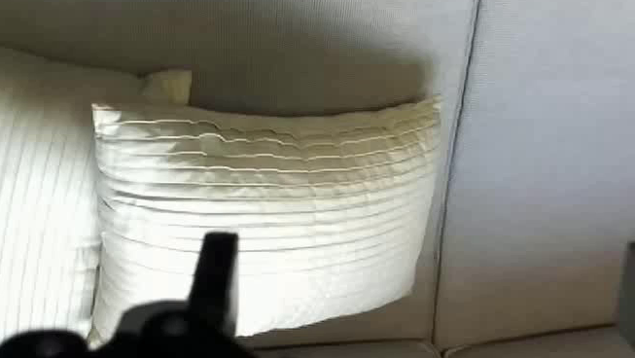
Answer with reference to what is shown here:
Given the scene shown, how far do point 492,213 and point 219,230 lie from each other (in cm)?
46.0

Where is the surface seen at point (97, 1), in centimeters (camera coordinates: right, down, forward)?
(-23.3, -18.7, 74.8)

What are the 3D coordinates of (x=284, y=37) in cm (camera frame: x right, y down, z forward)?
(-3.8, -15.9, 80.5)

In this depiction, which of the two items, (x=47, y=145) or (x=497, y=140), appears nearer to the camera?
(x=47, y=145)

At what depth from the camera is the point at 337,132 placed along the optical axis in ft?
2.522

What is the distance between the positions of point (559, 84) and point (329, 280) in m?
0.403

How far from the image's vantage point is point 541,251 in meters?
1.021

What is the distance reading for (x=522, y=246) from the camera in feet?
3.321

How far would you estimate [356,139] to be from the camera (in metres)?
0.772

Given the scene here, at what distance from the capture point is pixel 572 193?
0.991 m

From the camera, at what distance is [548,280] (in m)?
1.045

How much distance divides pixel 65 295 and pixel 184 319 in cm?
66.6

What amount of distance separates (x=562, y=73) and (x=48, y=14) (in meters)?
0.614

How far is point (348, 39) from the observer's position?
824 millimetres

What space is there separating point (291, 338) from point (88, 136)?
44.0 centimetres

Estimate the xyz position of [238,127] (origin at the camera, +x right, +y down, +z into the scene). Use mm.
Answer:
(-78, -50, 697)

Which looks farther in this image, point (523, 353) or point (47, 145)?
point (523, 353)

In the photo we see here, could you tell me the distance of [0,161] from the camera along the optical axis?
66.8cm

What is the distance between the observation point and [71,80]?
0.710m

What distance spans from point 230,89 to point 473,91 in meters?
0.304
